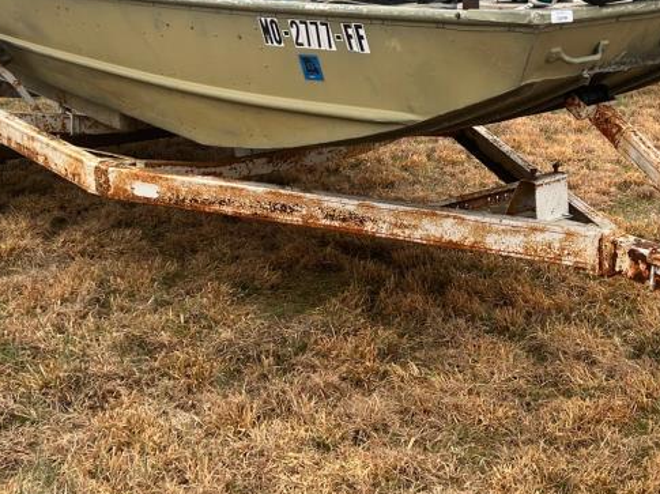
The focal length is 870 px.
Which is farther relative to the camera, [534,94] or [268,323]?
[268,323]

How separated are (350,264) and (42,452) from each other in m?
1.59

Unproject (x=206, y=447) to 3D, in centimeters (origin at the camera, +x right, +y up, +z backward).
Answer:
(-35, -58, -266)

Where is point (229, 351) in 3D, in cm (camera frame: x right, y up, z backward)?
(-35, -37, -325)

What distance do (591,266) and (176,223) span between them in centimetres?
245

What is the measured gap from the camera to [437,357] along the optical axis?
316 cm

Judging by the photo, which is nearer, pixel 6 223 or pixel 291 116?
pixel 291 116

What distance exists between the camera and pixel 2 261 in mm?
4123

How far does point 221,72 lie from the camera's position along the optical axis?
318cm

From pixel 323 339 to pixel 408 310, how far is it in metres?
0.41

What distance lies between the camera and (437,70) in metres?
2.48

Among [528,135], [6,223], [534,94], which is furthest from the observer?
[528,135]

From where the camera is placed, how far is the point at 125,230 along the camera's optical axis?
4404 millimetres

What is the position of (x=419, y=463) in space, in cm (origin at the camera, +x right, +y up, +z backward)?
(26, -62, -254)

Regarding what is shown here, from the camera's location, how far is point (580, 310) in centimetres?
343

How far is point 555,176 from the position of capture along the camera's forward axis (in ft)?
10.5

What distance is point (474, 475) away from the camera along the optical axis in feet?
8.14

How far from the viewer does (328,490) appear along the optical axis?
2429 mm

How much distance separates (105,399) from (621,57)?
1984 mm

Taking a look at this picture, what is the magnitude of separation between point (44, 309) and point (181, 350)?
71 centimetres

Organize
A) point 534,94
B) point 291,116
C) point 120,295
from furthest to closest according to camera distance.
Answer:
1. point 120,295
2. point 291,116
3. point 534,94

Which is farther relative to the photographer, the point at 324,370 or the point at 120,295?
the point at 120,295

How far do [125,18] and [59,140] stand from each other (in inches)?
26.0
